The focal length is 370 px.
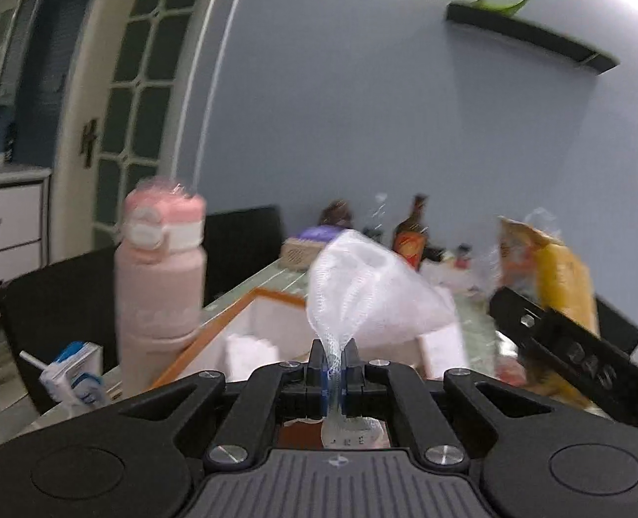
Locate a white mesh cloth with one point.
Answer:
(371, 296)

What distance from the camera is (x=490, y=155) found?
1.02 m

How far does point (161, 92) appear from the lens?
134.9 centimetres

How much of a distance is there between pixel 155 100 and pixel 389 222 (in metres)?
1.11

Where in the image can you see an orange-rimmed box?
(257, 320)

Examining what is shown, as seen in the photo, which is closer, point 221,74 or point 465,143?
point 465,143

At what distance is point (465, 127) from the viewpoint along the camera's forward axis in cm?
102.3

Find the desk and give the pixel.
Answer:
[262, 278]

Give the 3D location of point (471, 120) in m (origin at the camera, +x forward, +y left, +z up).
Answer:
(1.014, -0.468, 0.431)

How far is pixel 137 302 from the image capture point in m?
0.26

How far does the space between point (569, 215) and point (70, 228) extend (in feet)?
7.06

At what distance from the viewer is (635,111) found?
0.84m

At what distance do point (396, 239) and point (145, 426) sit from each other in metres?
0.95

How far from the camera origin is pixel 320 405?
0.318 feet

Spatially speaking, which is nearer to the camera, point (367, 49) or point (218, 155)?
point (367, 49)

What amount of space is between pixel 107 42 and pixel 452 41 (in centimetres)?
156.7

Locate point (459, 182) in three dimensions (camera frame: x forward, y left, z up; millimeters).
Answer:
(1064, -434, 237)

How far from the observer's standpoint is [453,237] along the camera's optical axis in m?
1.10

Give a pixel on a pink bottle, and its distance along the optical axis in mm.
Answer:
(161, 286), 258 mm

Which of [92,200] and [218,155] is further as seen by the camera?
[92,200]

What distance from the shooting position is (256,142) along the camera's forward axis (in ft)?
3.89
